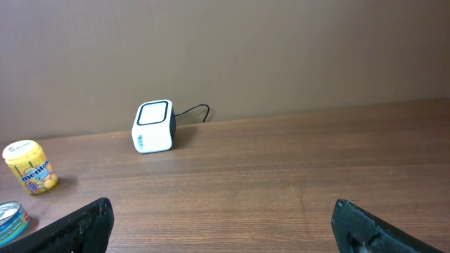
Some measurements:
Input: The small tin can sits on which side of the fingers, left or right?
Output: left
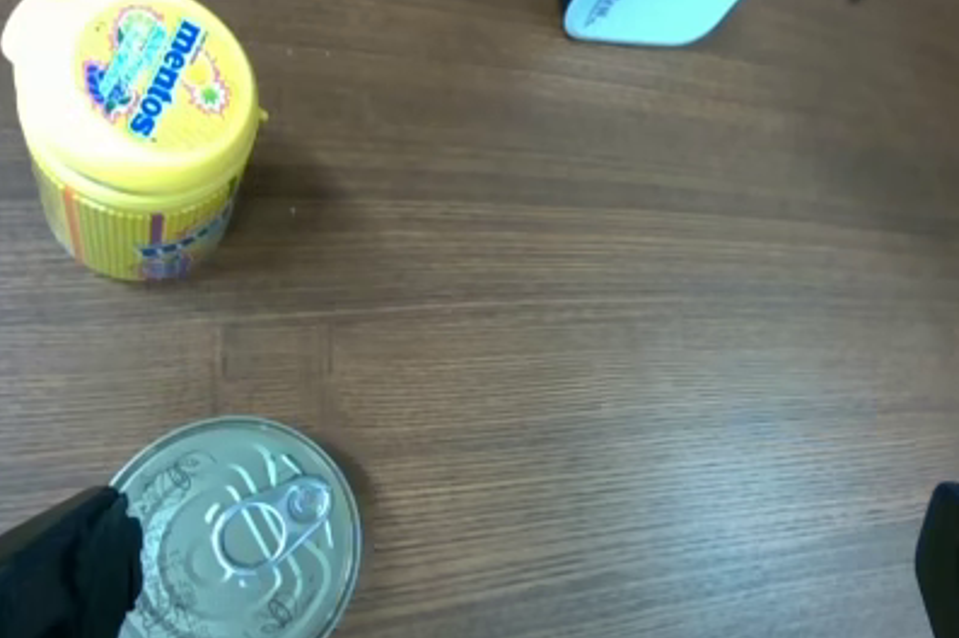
Input: The can at pixel <230, 554> sits on which side of the fingers, left or right?
Output: left
